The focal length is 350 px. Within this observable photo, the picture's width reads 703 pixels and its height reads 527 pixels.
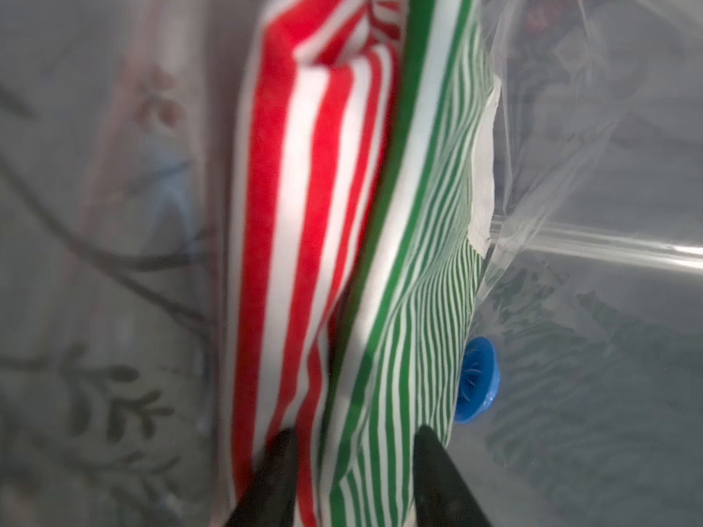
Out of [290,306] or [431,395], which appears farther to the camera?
[431,395]

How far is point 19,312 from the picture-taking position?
1.75 inches

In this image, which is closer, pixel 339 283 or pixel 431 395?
pixel 339 283

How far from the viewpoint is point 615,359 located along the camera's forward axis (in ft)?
1.748

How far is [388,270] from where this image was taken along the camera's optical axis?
8.1 cm

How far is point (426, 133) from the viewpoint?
0.234 feet

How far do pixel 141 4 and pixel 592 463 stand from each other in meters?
0.628

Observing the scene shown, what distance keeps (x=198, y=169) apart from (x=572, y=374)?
24.53 inches

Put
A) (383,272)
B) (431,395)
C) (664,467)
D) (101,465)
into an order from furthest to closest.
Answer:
(664,467) → (431,395) → (383,272) → (101,465)

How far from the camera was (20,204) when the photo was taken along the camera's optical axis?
1.67 inches

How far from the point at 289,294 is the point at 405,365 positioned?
0.241ft

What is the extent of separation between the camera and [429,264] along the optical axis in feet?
0.415

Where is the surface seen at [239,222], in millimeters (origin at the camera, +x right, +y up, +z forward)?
(-19, 7, 60)

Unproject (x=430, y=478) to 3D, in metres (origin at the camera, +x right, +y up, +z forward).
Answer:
(0.017, -0.043, 0.077)

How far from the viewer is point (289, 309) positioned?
0.068 metres

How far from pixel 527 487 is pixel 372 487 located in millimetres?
484

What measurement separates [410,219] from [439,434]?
0.128m

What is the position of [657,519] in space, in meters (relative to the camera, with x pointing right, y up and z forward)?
(0.377, -0.294, 0.438)

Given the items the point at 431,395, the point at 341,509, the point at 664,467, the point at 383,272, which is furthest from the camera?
the point at 664,467

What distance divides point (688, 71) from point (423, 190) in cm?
49.5

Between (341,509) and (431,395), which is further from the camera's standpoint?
(431,395)

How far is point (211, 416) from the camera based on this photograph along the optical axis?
0.082m

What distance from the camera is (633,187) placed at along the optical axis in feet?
1.673
